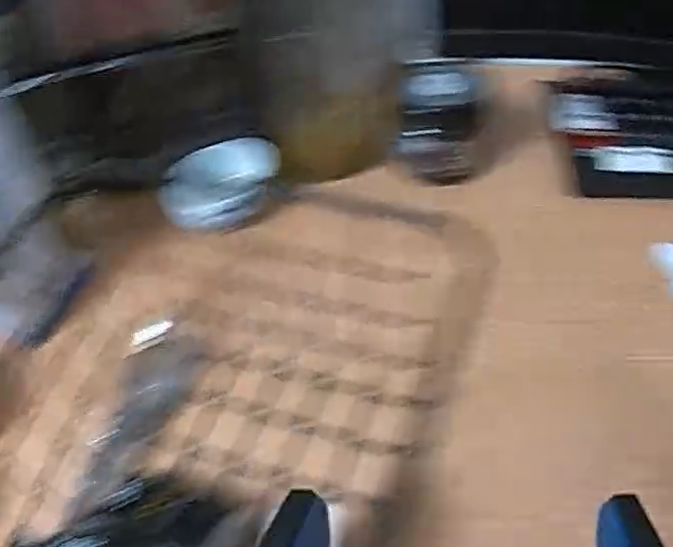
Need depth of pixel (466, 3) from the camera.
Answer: 0.28 metres.
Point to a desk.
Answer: (527, 384)
